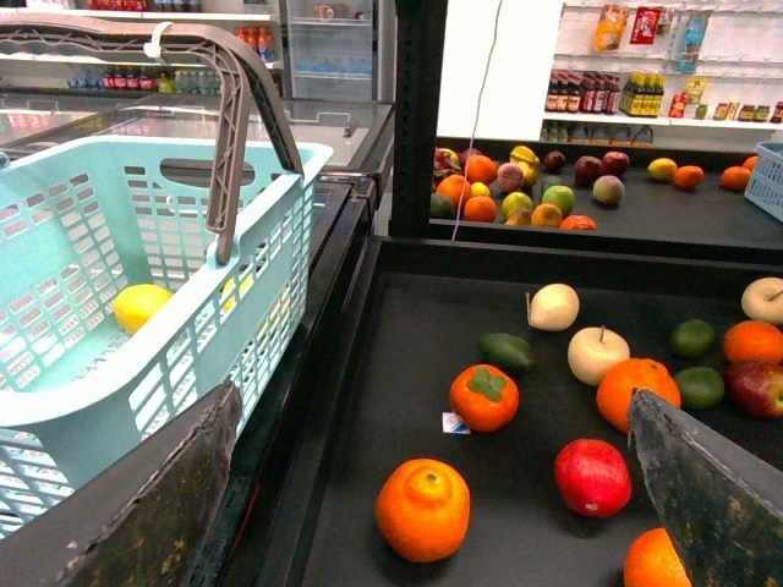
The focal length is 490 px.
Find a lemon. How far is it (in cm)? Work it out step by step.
Pixel: (140, 307)
Endpoints: (118, 322), (156, 285)
Span in pixels = √((156 − 118)² + (322 − 285)²) = 53 px
Physical span ≈ 5.2 cm
Distance = focal length × physical span / span in pixels = 490 × 5.2 / 53 = 48.1 cm
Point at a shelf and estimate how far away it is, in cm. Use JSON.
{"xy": [392, 404], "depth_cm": 66.4}
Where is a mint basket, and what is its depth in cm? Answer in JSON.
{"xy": [75, 390], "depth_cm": 18.6}
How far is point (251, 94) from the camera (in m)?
0.286
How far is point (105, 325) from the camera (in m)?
0.526
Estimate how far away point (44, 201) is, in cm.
45.4
